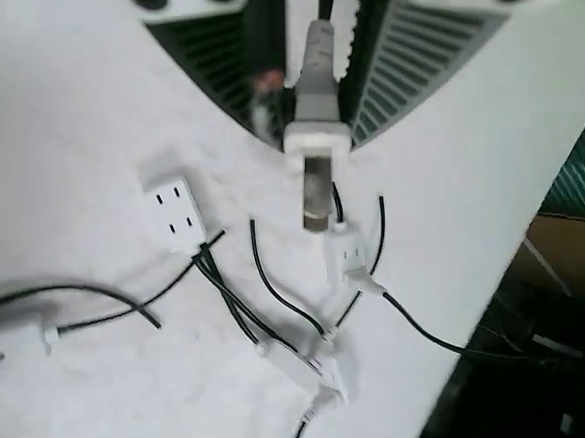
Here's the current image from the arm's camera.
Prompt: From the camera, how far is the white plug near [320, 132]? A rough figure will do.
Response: About 4 inches

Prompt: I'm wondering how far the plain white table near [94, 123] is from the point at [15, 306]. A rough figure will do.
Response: About 5 inches

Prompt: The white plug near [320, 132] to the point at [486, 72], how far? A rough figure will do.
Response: About 16 inches

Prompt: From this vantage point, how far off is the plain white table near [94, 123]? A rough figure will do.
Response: About 11 inches

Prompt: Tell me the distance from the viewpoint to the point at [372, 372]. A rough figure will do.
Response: About 17 inches

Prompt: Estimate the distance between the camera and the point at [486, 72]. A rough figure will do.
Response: About 18 inches

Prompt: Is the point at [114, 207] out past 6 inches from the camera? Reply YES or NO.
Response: YES

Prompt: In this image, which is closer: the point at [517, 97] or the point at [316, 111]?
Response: The point at [316, 111]

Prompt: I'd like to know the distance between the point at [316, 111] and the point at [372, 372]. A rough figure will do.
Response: About 14 inches

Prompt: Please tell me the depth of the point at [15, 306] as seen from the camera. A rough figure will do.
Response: About 11 inches

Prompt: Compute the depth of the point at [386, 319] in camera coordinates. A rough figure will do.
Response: About 17 inches

